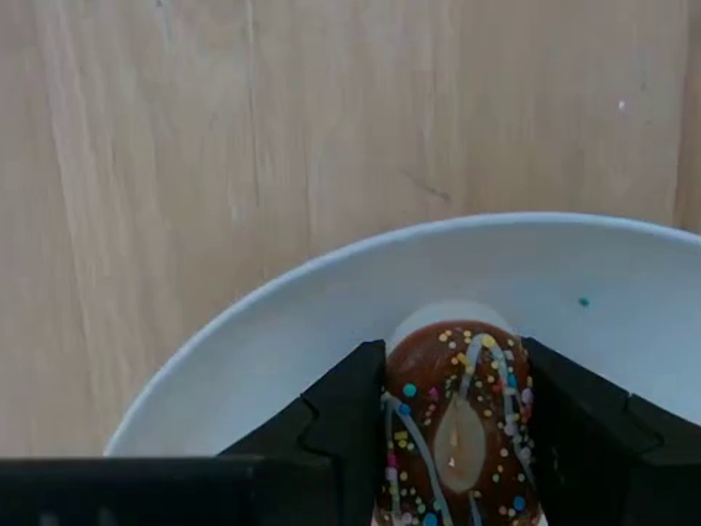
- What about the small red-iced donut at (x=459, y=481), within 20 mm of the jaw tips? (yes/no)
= no
